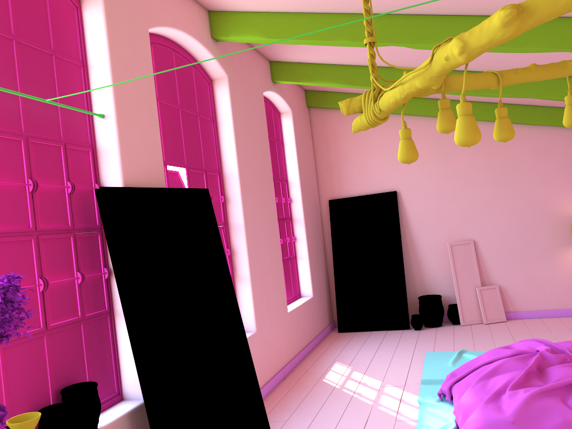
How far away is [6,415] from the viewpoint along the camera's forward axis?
2009 mm

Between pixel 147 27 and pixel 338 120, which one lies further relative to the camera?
pixel 338 120

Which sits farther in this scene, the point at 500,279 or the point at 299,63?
the point at 500,279

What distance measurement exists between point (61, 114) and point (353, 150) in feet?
19.0

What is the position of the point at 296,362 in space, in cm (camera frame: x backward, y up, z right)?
(-642, -185, 13)

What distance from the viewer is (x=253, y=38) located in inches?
198

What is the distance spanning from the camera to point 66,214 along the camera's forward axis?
322cm

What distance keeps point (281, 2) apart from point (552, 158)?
5054mm

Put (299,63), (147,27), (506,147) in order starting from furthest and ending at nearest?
1. (506,147)
2. (299,63)
3. (147,27)

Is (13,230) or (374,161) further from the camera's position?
(374,161)

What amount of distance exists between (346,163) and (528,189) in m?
2.87

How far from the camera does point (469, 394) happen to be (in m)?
4.10

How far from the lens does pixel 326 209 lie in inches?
338

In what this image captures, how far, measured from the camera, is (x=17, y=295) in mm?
2039

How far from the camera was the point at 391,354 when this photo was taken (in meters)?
6.45

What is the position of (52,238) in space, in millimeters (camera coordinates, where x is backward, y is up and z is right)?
(-3086, -116, -1456)

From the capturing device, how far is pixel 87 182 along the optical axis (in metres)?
3.45

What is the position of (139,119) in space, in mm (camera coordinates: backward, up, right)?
(-3758, 766, -1108)

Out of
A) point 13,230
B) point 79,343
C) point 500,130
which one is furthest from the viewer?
point 79,343

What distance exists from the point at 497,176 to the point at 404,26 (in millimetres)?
4019

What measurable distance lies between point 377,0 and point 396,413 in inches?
145

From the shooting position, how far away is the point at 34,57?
3.13 meters

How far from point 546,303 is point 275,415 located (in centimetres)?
492
